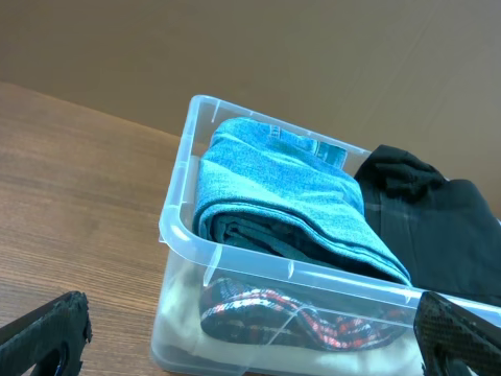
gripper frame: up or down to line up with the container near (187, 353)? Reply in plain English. In the gripper's own frame, the vertical direction toward the container near (187, 353) is down.
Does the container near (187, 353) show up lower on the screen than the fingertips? Yes.
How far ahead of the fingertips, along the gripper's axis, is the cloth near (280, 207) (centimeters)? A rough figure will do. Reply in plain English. In the pointing direction, the distance still to close between the jaws and the cloth near (280, 207) is 13 cm.
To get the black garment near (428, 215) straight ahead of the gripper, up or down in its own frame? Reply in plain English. In gripper coordinates, the vertical direction toward the black garment near (428, 215) is down.
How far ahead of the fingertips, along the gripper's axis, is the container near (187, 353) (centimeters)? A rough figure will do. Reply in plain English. In the pointing direction, the distance still to close between the jaws and the container near (187, 353) is 8 cm.
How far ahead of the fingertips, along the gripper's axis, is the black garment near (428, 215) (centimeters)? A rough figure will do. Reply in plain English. In the pointing direction, the distance still to close between the jaws and the black garment near (428, 215) is 27 cm.
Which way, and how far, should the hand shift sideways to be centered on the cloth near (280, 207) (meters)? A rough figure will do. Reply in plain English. The lateral move that lines the hand up with the cloth near (280, 207) is 0.02 m right.
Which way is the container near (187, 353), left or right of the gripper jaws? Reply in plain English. Relative to the gripper, the container near (187, 353) is on the left.
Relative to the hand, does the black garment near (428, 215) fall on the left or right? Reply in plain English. To reach the black garment near (428, 215), the hand has to go right.
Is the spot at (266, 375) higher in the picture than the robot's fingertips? No.
